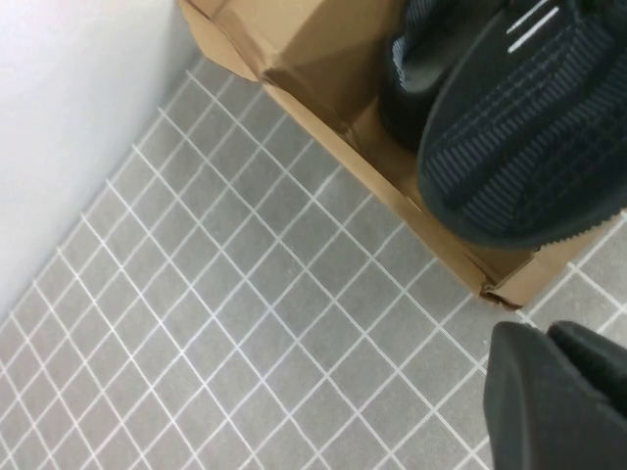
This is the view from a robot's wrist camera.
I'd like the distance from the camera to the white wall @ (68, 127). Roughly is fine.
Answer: 577 mm
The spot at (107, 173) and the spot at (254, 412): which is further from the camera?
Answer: The spot at (107, 173)
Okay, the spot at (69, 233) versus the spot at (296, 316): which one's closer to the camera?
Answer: The spot at (296, 316)
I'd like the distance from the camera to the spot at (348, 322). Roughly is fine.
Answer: 494 mm
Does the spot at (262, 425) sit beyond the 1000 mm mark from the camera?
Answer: No
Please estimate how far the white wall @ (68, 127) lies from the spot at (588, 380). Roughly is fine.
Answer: 576 mm
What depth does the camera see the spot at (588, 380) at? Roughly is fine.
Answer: 89 mm
